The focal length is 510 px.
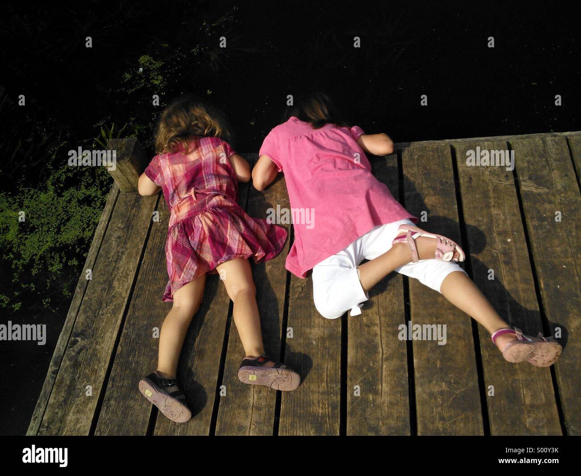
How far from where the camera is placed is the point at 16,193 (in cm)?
339

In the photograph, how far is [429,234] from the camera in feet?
6.29

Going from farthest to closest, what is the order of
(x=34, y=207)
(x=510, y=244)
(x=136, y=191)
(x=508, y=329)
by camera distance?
(x=34, y=207) → (x=136, y=191) → (x=510, y=244) → (x=508, y=329)

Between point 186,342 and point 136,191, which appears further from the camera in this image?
point 136,191

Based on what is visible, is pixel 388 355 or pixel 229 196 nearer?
pixel 388 355

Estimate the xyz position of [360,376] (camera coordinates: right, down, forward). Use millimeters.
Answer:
(261, 517, 1916)

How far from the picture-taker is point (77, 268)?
310 centimetres

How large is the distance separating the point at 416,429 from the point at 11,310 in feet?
7.75

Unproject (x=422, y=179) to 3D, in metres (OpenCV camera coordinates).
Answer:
(0.62, -0.27, 2.42)

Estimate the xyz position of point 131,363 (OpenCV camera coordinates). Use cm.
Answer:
(-64, 50, 206)

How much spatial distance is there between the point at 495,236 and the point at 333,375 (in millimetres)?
924

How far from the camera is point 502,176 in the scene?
2.37 metres

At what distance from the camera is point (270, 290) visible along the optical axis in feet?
7.12

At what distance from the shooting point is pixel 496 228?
2.21m

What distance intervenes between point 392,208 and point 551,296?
27.8 inches

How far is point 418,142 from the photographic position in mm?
2549

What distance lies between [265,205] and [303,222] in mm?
348

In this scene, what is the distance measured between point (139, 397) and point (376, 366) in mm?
918

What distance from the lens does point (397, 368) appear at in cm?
192

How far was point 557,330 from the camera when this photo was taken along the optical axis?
1930 millimetres

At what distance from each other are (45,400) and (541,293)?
2000 millimetres

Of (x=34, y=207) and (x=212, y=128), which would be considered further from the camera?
(x=34, y=207)

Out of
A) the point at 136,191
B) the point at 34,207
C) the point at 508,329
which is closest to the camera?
the point at 508,329
